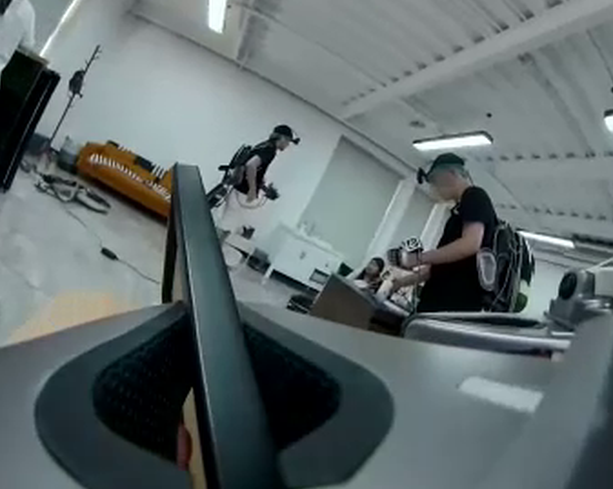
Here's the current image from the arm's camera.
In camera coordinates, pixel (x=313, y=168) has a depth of 4.32 meters.
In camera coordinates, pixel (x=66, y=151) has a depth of 2.35 meters.
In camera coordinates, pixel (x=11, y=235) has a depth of 0.98 meters.
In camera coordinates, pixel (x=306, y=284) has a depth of 4.32 meters.
